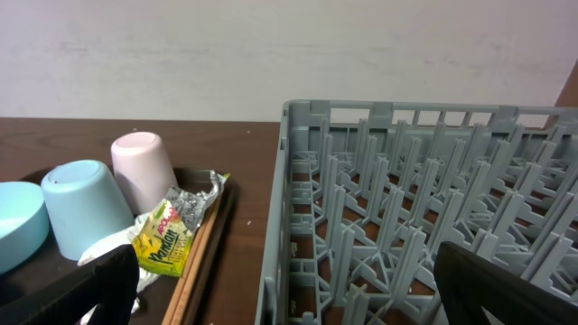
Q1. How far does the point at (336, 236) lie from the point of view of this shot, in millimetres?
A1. 284 millimetres

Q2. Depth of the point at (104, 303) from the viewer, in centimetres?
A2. 8 centimetres

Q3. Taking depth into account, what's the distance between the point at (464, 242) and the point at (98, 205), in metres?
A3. 0.37 metres

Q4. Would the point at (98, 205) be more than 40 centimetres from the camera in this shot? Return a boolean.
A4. false

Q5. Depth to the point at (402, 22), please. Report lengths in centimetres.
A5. 52 centimetres

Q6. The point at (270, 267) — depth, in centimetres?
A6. 17 centimetres

